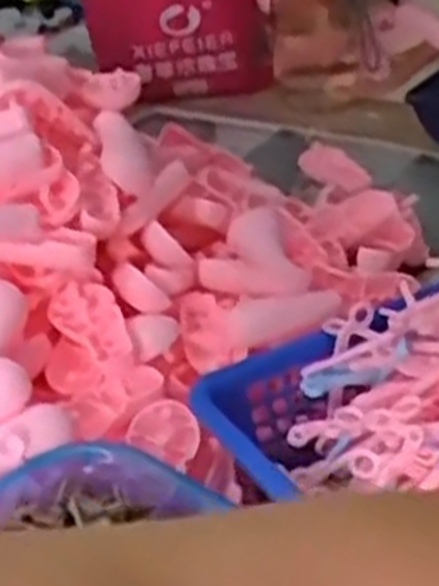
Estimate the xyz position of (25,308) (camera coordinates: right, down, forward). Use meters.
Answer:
(-0.098, 0.008, 0.560)

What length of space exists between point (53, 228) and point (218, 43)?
1.469 ft

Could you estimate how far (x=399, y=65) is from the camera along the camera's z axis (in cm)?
101.3

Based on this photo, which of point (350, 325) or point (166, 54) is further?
point (166, 54)

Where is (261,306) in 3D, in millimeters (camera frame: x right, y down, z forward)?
(22, 7, 589)

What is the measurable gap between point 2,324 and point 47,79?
18.7 cm

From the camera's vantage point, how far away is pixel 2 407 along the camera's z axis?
0.507m

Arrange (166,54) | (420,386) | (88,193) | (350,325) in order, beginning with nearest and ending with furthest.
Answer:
(420,386) < (350,325) < (88,193) < (166,54)

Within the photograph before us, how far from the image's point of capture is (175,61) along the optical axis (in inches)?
38.48

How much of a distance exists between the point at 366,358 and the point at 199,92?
517 mm

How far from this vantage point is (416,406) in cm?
47.8

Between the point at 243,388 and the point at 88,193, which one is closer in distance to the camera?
the point at 243,388

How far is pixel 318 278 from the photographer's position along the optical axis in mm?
611

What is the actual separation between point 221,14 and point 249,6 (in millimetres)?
26

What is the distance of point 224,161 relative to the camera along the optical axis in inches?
28.87

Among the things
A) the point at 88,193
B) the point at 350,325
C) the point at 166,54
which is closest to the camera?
the point at 350,325

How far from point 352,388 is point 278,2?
0.503 metres

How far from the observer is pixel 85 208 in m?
0.595

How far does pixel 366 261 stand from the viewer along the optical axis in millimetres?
656

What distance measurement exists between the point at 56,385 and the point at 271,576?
404 millimetres

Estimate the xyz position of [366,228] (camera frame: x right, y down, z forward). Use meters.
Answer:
(0.088, -0.039, 0.670)

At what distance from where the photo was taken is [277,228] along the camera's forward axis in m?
0.649
